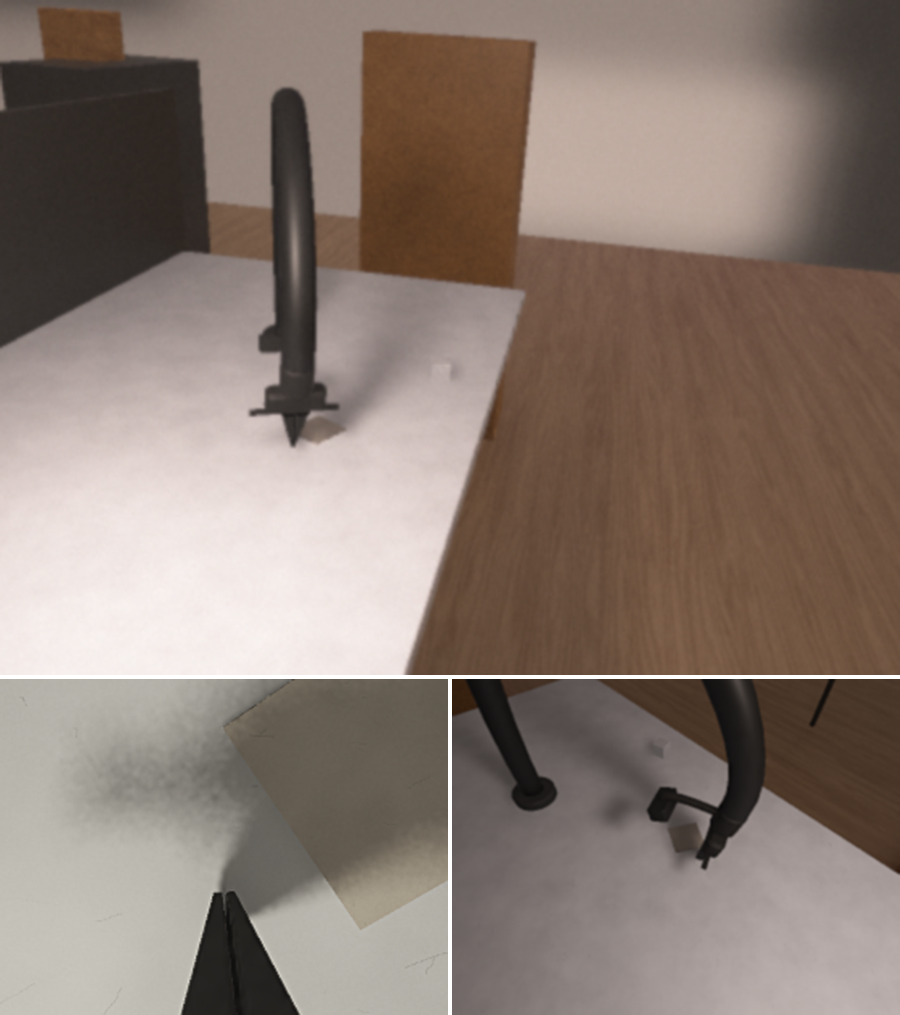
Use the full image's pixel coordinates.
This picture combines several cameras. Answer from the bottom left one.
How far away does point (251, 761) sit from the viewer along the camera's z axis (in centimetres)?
11.8

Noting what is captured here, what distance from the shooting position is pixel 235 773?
0.396 feet

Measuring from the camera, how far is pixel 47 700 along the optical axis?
11.2cm

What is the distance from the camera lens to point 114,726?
0.115 m

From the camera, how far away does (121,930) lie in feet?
0.439

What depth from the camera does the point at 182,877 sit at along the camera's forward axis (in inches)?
5.10

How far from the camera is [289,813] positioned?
0.123 metres

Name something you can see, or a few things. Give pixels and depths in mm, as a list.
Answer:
- tile [412,750]: 119 mm

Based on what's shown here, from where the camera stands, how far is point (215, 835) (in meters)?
0.126
